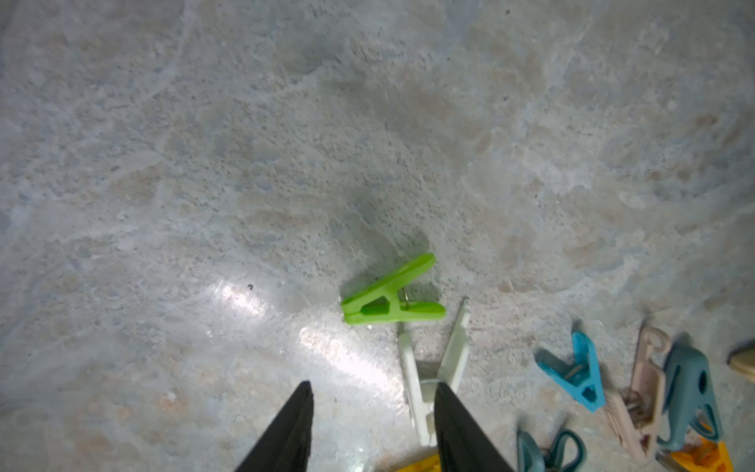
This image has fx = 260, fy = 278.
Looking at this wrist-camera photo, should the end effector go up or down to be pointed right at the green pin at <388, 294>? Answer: up
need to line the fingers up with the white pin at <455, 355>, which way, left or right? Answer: right
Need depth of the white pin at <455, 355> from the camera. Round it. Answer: 13 centimetres
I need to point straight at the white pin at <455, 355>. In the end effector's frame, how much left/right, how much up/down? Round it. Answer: right by 4 centimetres and down by 2 centimetres
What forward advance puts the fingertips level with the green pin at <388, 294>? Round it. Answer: 3 centimetres
